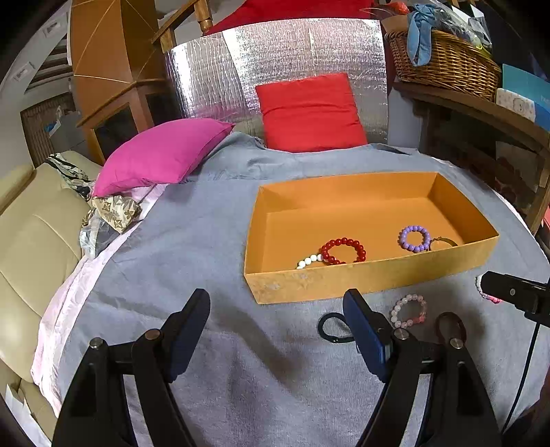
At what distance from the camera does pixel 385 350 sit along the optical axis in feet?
0.209

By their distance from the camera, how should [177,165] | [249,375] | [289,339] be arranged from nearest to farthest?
[249,375] < [289,339] < [177,165]

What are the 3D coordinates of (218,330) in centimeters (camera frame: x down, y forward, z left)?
(11.6, 23.5, 6.9)

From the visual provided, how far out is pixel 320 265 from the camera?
0.274 metres

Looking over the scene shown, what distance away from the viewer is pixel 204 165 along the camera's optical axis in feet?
1.813

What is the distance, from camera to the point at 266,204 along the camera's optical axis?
384 millimetres

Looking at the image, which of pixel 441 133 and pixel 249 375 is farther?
pixel 441 133

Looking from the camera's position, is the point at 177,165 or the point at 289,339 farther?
the point at 177,165

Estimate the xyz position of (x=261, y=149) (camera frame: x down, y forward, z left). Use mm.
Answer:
(-281, 647, 45)

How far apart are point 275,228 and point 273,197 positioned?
58mm

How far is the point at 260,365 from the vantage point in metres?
0.195

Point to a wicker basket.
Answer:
[447, 65]

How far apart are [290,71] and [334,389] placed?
1.028 m

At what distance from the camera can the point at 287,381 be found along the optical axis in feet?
0.579

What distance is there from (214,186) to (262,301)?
373 mm

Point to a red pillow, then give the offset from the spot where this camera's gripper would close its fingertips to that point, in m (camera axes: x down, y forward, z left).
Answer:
(309,113), offset (-0.508, 0.582, -0.135)

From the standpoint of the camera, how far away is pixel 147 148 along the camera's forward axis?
1.432 ft

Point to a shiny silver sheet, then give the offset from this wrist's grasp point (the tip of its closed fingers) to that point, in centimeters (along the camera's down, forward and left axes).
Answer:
(213, 76), offset (-75.2, 58.6, 27.6)

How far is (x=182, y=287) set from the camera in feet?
0.969

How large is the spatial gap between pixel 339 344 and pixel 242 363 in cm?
10.7

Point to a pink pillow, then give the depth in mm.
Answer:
(162,155), 418 mm

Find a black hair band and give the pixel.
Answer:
(332,327)
